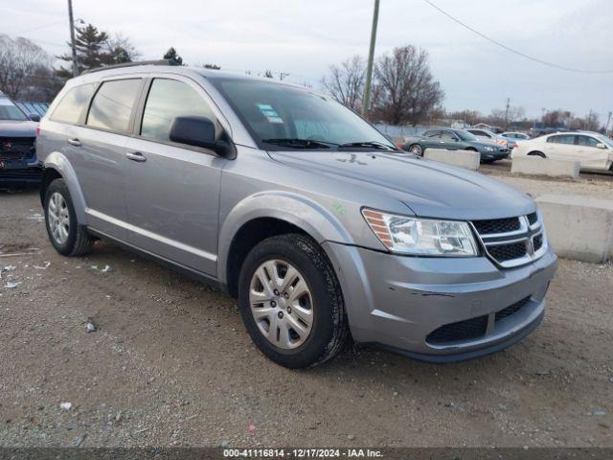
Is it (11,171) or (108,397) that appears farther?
(11,171)

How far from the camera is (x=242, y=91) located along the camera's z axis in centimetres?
352

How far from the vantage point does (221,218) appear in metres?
3.14

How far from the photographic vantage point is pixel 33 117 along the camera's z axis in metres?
9.58

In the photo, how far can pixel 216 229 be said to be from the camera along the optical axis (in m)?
3.19

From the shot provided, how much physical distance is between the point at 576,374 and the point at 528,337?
0.48 metres

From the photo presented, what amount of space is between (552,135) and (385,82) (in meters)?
43.2

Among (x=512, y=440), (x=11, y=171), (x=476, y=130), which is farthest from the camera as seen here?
(x=476, y=130)

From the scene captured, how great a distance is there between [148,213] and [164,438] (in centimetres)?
182

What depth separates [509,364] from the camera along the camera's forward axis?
3.22 meters

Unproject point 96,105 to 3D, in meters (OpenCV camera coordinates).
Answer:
(-1.93, -1.14, 4.43)

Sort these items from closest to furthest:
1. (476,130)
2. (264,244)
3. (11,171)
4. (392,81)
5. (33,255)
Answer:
(264,244) → (33,255) → (11,171) → (476,130) → (392,81)

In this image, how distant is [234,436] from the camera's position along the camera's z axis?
239 centimetres

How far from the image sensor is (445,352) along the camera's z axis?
250 cm

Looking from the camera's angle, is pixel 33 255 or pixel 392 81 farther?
pixel 392 81

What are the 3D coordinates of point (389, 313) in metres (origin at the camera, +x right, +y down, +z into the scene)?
(0.42, 0.43, 2.46)

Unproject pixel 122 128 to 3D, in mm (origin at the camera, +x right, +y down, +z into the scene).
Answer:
(-1527, -837, 3994)

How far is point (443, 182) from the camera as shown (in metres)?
2.92

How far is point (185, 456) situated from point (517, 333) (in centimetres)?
190

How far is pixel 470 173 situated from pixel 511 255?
916mm

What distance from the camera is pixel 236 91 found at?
11.4ft

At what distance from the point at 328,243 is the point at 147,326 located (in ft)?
5.56

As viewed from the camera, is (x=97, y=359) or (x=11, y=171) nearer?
(x=97, y=359)
